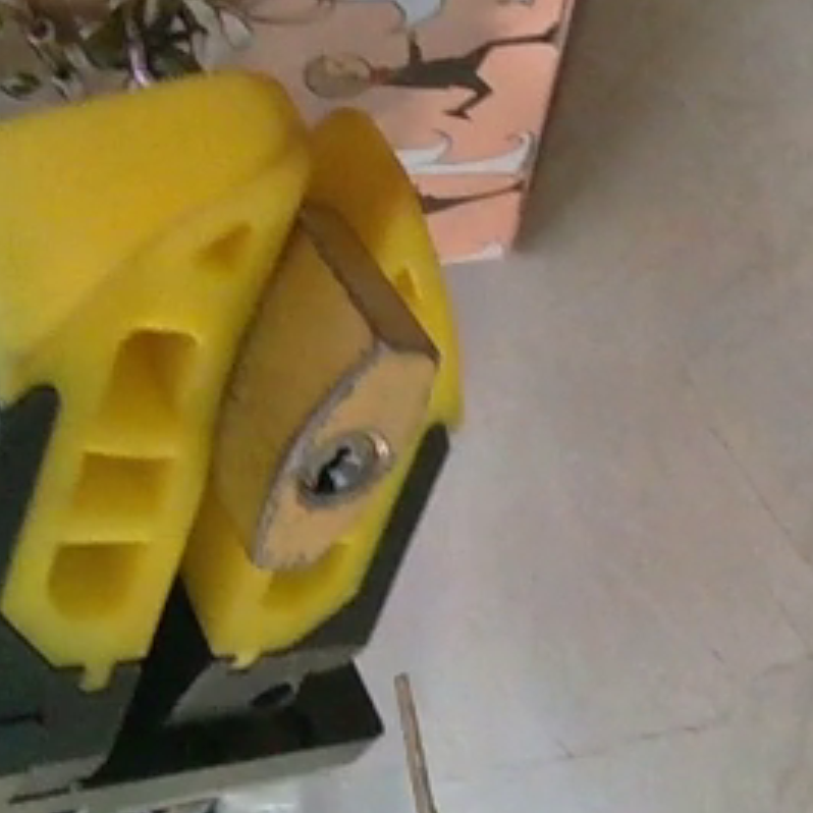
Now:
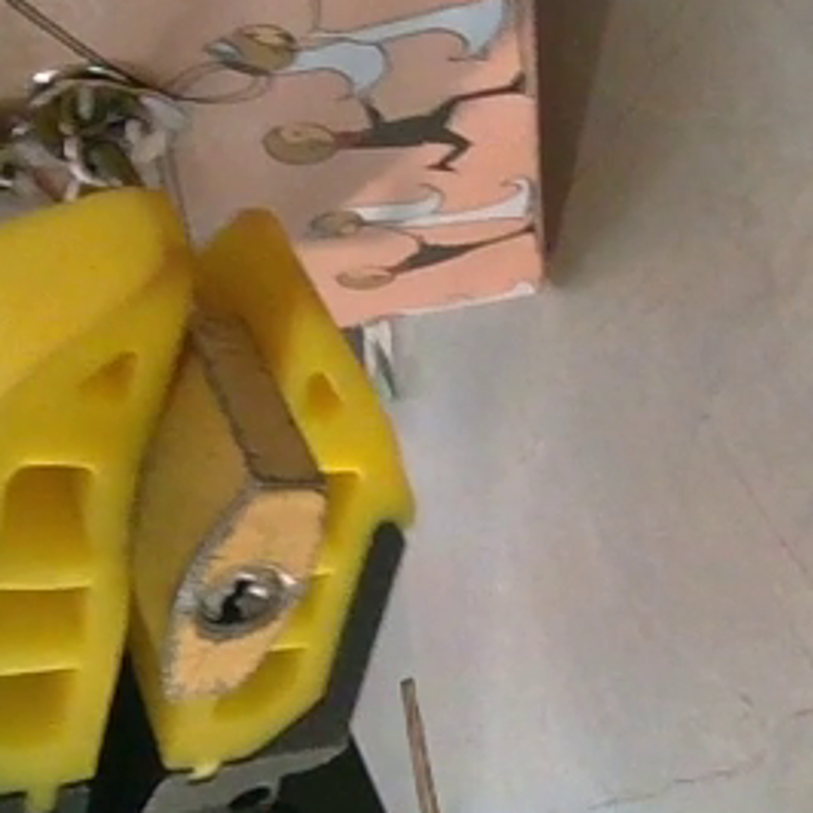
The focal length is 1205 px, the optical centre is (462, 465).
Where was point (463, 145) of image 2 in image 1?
[483, 92]
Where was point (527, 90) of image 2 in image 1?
[557, 41]
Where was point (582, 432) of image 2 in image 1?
[555, 395]
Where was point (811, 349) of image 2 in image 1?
[806, 319]
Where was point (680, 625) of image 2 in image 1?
[650, 584]
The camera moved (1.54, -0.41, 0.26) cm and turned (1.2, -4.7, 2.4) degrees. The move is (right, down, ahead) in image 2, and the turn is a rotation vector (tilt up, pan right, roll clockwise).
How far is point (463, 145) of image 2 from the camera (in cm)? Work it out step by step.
Match in image 1: (483, 92)
Lens distortion: small
With the camera's turn undone = (483, 92) rotated by (-1.2, 4.7, -2.4) degrees = (567, 115)
Disparity in x = 567 - 463 = 104 px
Pixels from centre = 567 - 462 = 105 px
Depth = (focal length · move right - pixels from centre · move ahead) / disparity = (1205 · 1.54 - 105 · 0.26) / 104 = (1855.7 - 27.3) / 104 = 1828.4 / 104 = 17.6 cm
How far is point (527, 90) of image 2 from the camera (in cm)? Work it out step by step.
Match in image 1: (557, 41)
Lens distortion: small
With the camera's turn undone = (557, 41) rotated by (-1.2, 4.7, -2.4) degrees = (639, 60)
Disparity in x = 639 - 527 = 112 px
Pixels from centre = 639 - 462 = 177 px
Depth = (focal length · move right - pixels from centre · move ahead) / disparity = (1205 · 1.54 - 177 · 0.26) / 112 = (1855.7 - 46.02) / 112 = 1809.68 / 112 = 16.2 cm
